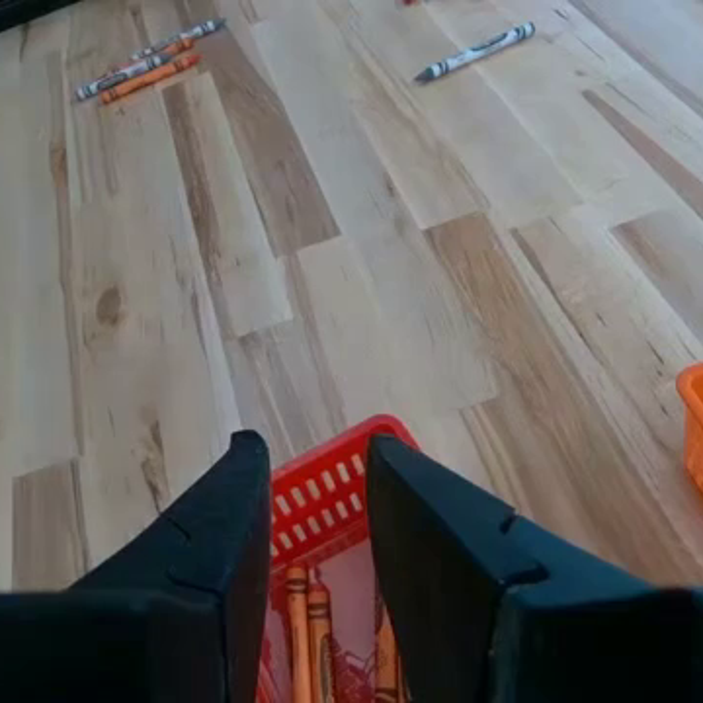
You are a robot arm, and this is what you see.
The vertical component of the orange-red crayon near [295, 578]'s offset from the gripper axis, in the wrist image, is 132 millimeters down.
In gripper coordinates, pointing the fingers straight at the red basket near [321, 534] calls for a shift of 13 millimeters right and 116 millimeters down.
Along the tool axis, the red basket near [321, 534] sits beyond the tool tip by 134 millimeters.
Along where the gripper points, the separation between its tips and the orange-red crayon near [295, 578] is 125 millimeters.
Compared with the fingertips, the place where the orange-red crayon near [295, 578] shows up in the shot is lower.
